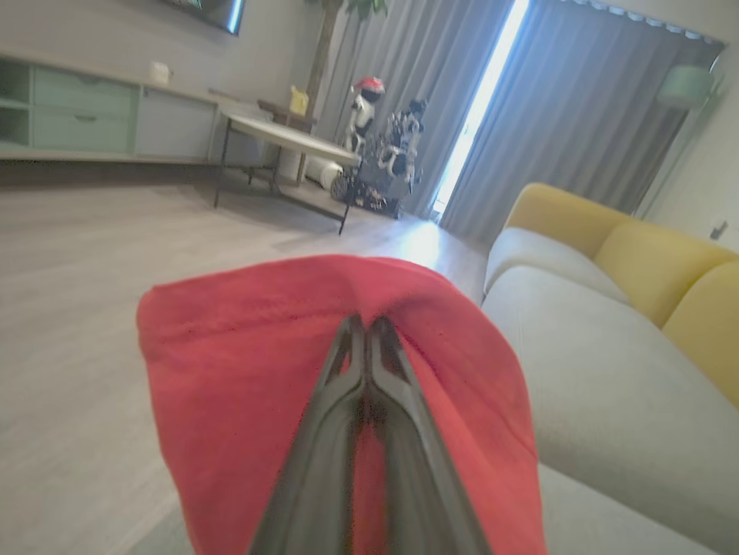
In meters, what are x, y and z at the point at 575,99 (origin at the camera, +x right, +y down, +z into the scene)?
(1.727, -1.496, 3.192)

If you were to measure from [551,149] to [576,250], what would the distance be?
54.78 inches

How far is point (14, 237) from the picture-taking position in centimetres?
112.2

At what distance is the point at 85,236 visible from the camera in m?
1.27

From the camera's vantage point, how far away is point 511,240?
2.18 m

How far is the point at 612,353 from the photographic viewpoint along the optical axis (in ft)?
2.66

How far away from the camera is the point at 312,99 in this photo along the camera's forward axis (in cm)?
322.4

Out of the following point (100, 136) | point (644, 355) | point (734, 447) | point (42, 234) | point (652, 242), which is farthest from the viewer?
point (652, 242)

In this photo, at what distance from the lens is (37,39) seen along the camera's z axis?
57.78 inches

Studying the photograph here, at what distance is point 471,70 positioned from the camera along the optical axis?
3368mm

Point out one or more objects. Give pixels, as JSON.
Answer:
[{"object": "garment", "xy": [240, 370]}]

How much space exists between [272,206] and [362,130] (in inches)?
59.60

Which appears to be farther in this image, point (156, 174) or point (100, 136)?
point (156, 174)

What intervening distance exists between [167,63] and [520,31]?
9.169ft

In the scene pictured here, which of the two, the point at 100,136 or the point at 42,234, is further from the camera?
the point at 100,136

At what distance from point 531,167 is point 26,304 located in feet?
11.70

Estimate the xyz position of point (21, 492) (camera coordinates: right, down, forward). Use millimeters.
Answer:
(-526, 325, 518)

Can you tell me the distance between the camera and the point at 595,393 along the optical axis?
0.62m
